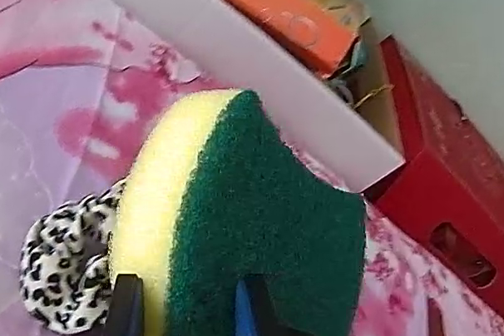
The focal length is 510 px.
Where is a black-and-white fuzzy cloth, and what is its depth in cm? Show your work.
Position in the image: (63, 264)
Edge pixels: (59, 332), (74, 202)
Span in pixels = √((74 − 59)² + (332 − 202)²) = 131 px
Actual span ≈ 5.2 cm
Depth = focal length × actual span / span in pixels = 510 × 5.2 / 131 = 20.2 cm
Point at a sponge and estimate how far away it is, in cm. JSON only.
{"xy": [220, 205], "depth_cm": 12.1}
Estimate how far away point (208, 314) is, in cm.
11.9
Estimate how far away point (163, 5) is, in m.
0.38
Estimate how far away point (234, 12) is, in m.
0.38
